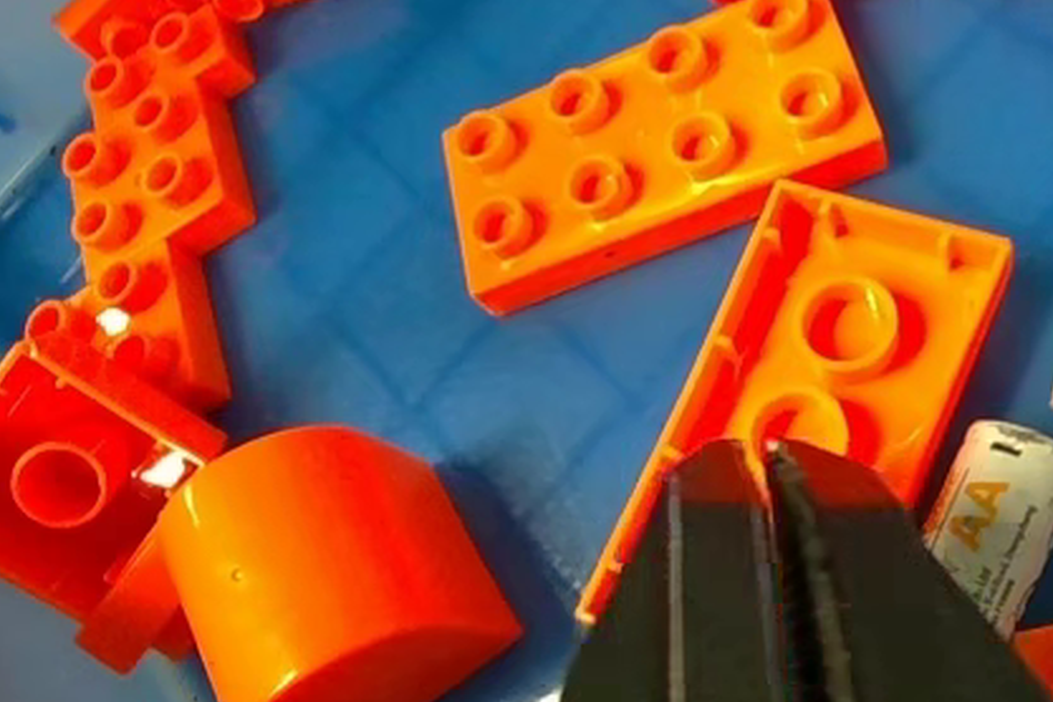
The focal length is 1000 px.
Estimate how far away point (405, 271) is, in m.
0.161
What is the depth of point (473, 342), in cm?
15.2
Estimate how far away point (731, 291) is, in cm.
12.8
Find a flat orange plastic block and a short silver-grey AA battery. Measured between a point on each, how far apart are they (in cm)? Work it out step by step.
Flat orange plastic block: pixel (824, 364), depth ≈ 12.2 cm
Short silver-grey AA battery: pixel (1001, 516), depth ≈ 11.1 cm
Gap in the image plane ≈ 2.5 cm
Depth gap = 12.2 − 11.1 = 1.1 cm
Distance = √(gap in the image plane² + depth gap²) = √(2.5² + 1.1²) = 2.7 cm
